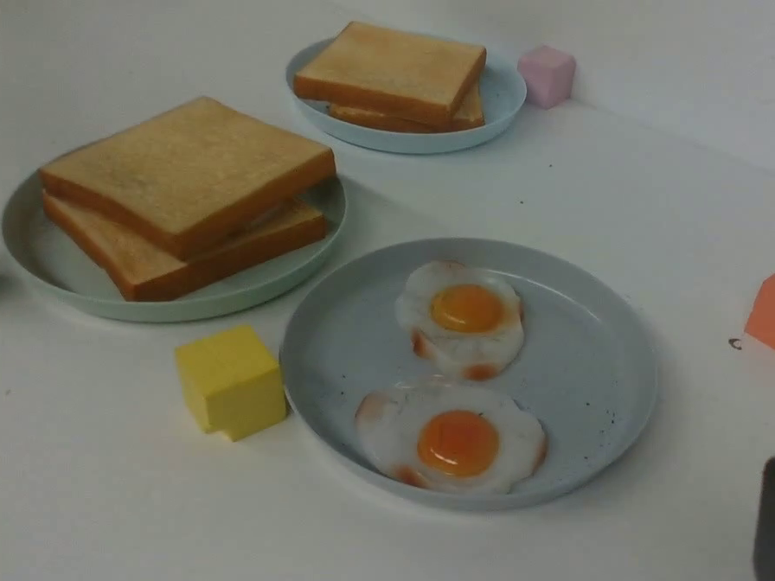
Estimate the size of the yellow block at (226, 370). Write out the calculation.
Physical size ≈ 4.8 cm
Endpoints: (214, 335), (249, 434)
Apparent size = √((249 − 214)² + (434 − 335)²) = 105 px
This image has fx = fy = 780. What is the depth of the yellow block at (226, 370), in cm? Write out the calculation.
Distance = focal length × physical size / apparent size = 780 × 4.8 / 105 = 35.7 cm
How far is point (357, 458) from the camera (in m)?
0.351
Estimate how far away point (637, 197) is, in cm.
55.1
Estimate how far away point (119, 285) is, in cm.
41.3
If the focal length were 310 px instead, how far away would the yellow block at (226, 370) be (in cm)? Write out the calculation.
Distance = focal length × physical size / apparent size = 310 × 4.8 / 105 = 14.2 cm
